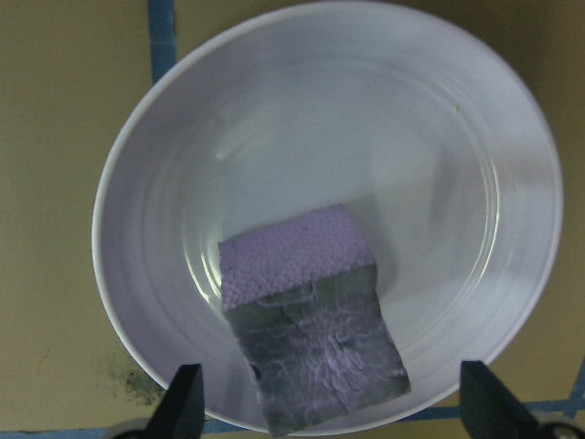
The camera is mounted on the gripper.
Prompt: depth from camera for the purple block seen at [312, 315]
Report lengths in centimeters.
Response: Roughly 14.7 centimeters.

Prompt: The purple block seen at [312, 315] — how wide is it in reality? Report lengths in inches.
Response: About 2.0 inches across.

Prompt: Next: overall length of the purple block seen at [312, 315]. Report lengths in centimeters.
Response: 8.2 centimeters, roughly.

